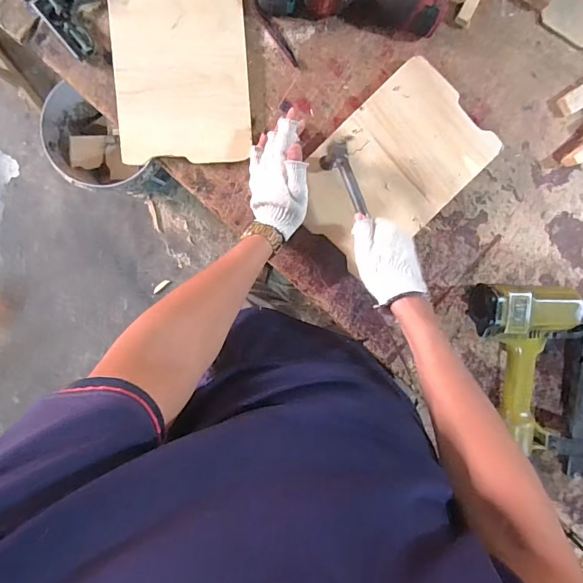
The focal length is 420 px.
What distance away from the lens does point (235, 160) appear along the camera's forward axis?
592mm

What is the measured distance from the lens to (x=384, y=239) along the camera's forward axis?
20.07 inches

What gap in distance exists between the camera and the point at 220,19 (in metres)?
0.555

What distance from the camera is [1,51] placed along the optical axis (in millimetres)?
1132

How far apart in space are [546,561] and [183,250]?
1.170 metres

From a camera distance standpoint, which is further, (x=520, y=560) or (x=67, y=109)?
(x=67, y=109)

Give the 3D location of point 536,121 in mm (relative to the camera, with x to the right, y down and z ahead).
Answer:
(366, -254, 607)

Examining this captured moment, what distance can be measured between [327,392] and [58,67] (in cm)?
57.2

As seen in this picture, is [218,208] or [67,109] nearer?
[218,208]

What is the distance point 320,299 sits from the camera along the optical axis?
63.0 cm

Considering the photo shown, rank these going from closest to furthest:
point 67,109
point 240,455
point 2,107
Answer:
point 240,455 → point 67,109 → point 2,107

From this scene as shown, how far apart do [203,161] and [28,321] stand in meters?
1.066

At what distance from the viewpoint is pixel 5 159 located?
1.224m

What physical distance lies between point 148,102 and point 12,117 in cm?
90.1

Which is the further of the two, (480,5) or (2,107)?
(2,107)

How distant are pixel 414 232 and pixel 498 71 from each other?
0.889ft

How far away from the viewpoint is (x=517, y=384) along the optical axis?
2.012 ft

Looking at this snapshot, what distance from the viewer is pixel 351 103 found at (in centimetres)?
59.1

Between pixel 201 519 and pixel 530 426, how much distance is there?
0.541m

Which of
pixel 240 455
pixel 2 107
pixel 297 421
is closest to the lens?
pixel 240 455

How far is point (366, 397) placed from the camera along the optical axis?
40.2cm

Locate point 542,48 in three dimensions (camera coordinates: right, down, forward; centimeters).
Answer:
(37.0, -35.9, 59.3)

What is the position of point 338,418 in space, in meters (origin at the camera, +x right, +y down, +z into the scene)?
(0.040, 0.106, 0.365)
